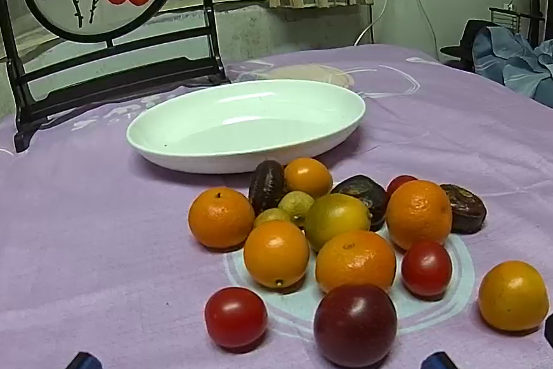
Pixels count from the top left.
The physical width of the red tomato @ x=236, y=314 comes out to 3 cm.
The distance between the camera and the orange @ x=359, y=256 comes out to 19 cm.
The depth of the red tomato @ x=236, y=314 is 18 cm.
